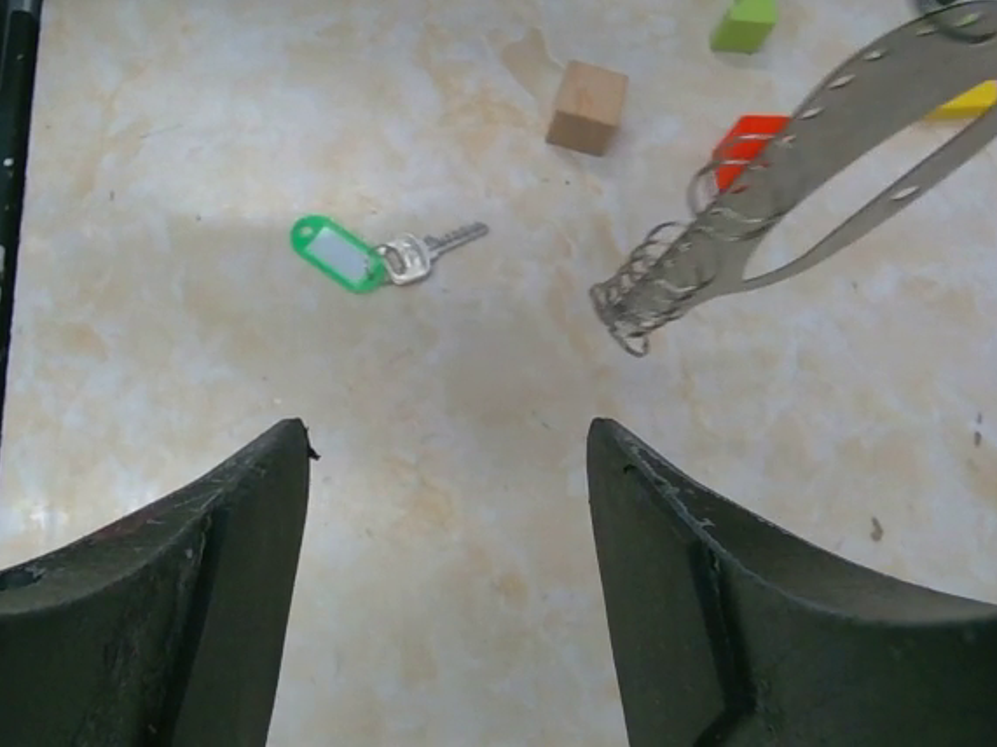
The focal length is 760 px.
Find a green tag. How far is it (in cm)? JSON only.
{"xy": [346, 259], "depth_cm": 34.9}
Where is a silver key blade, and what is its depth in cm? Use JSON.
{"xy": [475, 231], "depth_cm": 36.3}
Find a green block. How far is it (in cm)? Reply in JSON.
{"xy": [737, 35], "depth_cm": 40.0}
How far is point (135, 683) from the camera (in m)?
0.067
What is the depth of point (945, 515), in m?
0.350
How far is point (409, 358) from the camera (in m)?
0.342
